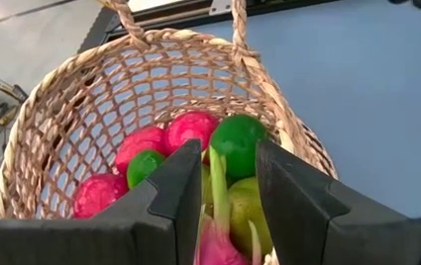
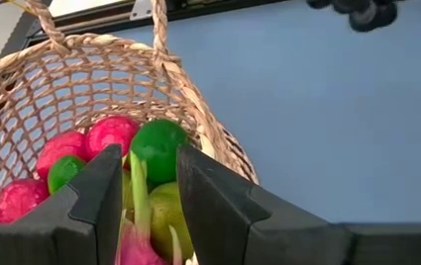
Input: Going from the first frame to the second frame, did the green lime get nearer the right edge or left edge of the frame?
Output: left edge
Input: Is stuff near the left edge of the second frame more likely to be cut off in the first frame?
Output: no
